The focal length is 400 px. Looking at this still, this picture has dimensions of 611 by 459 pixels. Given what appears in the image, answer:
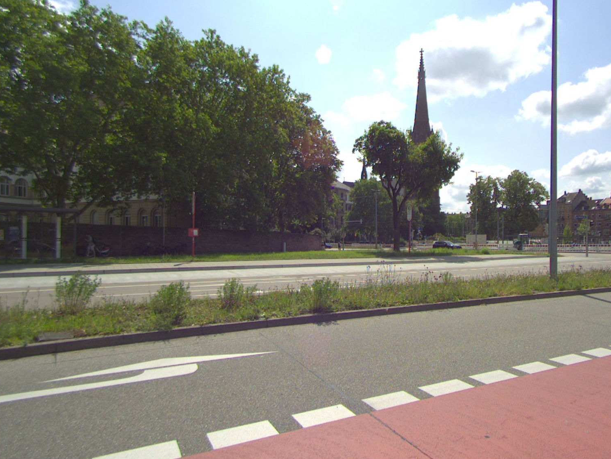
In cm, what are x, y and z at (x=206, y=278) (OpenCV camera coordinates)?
(-353, 169, 1470)

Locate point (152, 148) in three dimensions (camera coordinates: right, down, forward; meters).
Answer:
(-9.90, -5.02, 26.77)

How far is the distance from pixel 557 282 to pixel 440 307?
4.93m

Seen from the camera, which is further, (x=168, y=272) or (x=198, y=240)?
(x=198, y=240)

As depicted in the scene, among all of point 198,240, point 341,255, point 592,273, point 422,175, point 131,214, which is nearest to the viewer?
point 592,273

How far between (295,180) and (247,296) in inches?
1411

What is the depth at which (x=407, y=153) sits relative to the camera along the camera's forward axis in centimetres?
3331

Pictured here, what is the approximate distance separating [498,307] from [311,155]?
40772mm

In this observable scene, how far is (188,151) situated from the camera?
103 ft

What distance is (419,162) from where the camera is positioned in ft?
108

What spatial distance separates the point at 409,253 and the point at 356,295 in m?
20.7

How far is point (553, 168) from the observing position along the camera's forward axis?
38.5ft

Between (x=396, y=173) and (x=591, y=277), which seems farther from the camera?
(x=396, y=173)

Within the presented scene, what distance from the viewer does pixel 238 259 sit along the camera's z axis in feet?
70.7

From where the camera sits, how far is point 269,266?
19.9 meters

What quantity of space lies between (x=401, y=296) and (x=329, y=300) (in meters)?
1.62

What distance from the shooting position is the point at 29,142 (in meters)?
25.7

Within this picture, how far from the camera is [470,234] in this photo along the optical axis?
75.6 metres

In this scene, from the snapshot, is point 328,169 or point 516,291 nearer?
point 516,291

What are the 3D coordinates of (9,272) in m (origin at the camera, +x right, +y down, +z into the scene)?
(-11.26, 1.60, 16.07)

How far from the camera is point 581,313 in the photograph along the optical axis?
23.8 feet

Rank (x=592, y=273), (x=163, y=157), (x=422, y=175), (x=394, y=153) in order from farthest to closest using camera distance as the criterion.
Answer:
(x=394, y=153) → (x=422, y=175) → (x=163, y=157) → (x=592, y=273)

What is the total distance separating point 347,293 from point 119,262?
14.9m
